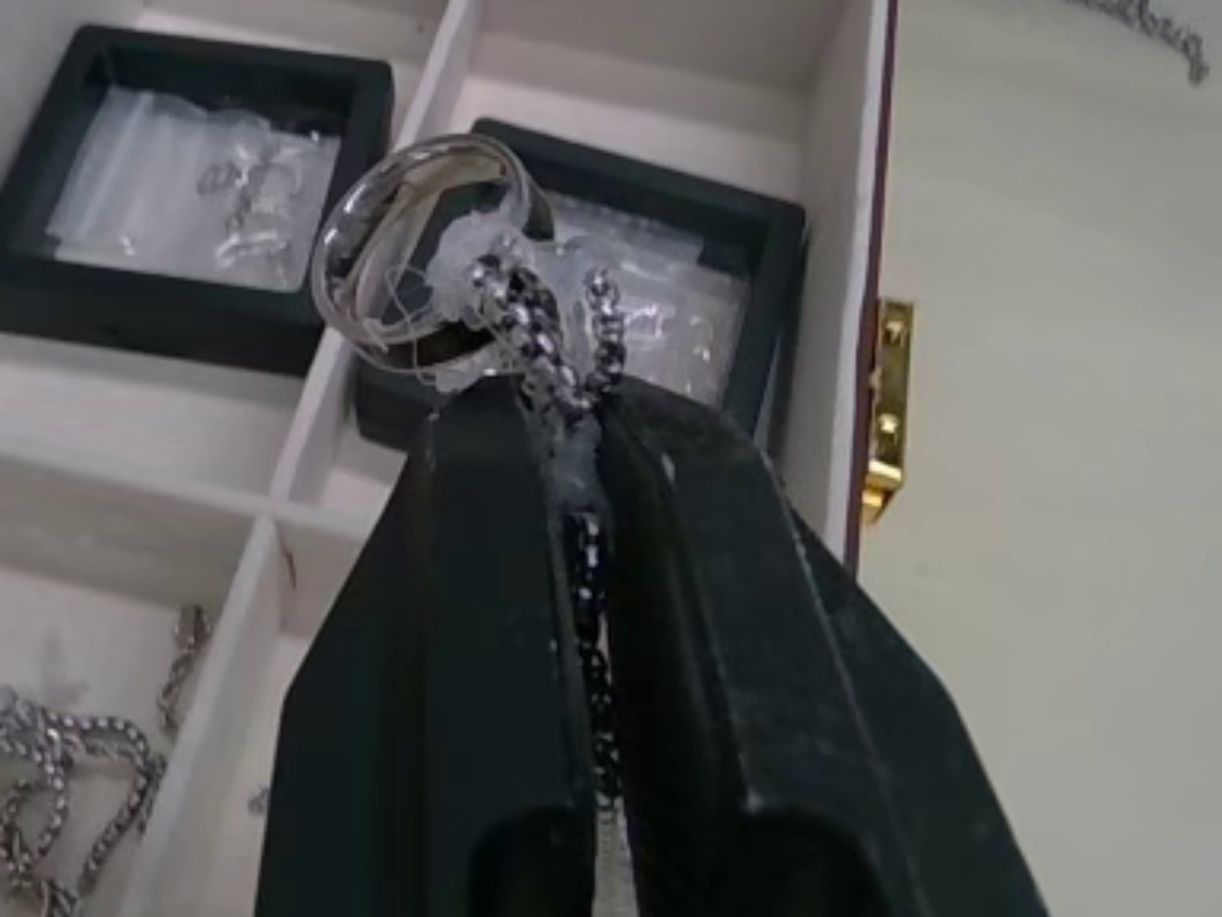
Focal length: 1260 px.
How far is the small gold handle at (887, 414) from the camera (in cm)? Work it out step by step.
True size ~ 3.4 cm
Endpoints: (882, 512), (894, 302)
Size in the image = sqrt((894 - 882)**2 + (512 - 302)**2) = 210 px
Depth = focal length * true size / size in the image = 1260 * 3.4 / 210 = 20.4 cm
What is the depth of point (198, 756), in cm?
17.4
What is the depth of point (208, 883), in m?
0.184
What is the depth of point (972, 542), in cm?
22.9
